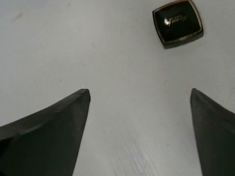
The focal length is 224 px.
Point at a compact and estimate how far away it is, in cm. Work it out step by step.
Location: (178, 22)
Edge pixels: (156, 30), (199, 15)
Size in the image = √((199 - 156)² + (30 - 15)²) = 46 px
Actual size ≈ 6.5 cm
Distance from the camera = focal length · actual size / size in the image = 224 · 6.5 / 46 = 31.7 cm
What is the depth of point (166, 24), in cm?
33.1
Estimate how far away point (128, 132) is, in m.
0.315
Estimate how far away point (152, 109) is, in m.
0.317
